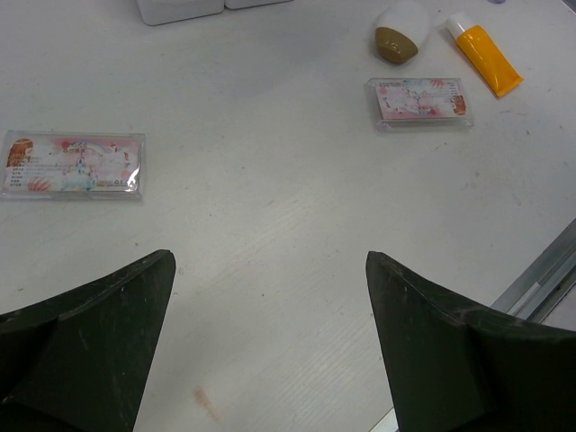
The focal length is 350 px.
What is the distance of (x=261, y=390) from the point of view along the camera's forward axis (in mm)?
290

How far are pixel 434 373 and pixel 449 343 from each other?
0.012 metres

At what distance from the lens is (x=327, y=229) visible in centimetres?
34.2

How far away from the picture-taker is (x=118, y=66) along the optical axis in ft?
1.180

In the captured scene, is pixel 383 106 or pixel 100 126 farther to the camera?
pixel 383 106

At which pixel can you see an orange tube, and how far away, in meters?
(484, 56), 0.425 meters

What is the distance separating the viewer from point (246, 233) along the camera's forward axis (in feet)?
1.076

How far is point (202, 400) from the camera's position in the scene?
0.920 ft

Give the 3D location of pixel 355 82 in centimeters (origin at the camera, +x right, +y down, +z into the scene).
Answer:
(8.4, -15.7, 40.3)

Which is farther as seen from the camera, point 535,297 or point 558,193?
point 558,193

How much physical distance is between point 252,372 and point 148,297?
0.646 ft

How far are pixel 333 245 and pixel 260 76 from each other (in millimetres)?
199

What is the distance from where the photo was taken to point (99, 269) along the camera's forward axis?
29.7cm

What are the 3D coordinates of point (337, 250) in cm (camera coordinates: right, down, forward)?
(5.3, 3.0, 33.7)

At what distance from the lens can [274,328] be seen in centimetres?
30.6

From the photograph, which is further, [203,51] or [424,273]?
[203,51]

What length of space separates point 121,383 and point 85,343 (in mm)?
26

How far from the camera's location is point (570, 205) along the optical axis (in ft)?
1.308
